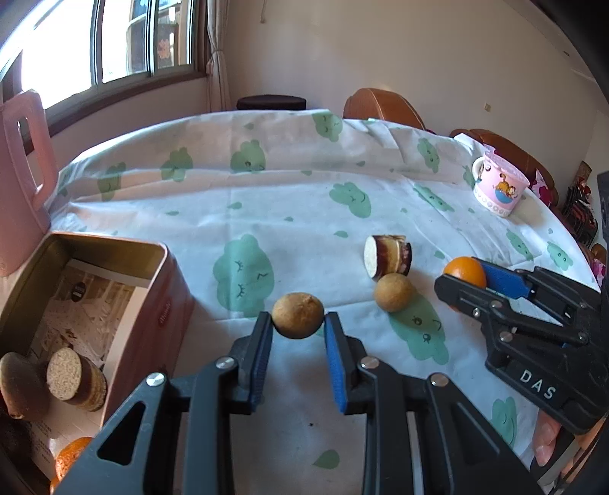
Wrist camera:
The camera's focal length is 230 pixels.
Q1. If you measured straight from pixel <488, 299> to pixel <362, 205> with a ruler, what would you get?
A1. The segment joining pixel <488, 299> and pixel <362, 205> has a length of 164 mm.

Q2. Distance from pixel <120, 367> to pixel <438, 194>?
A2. A string stretched from pixel <438, 194> to pixel <120, 367> would measure 371 mm.

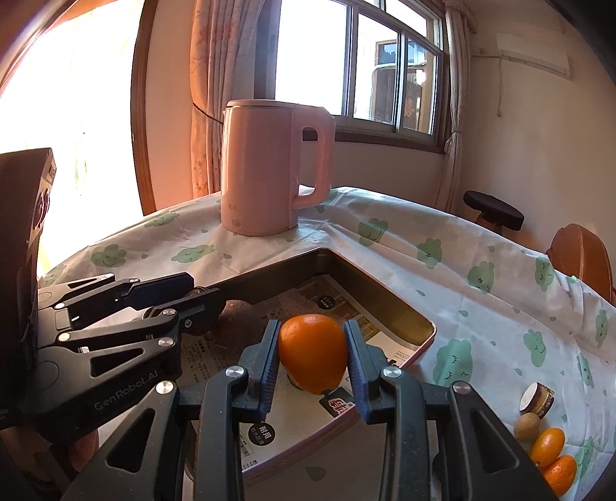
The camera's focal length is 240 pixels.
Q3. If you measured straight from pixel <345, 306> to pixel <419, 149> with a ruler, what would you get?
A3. The segment joining pixel <345, 306> and pixel <419, 149> has a length of 1870 mm.

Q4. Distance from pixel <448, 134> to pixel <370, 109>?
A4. A string stretched from pixel <370, 109> to pixel <448, 134> would measure 946 mm.

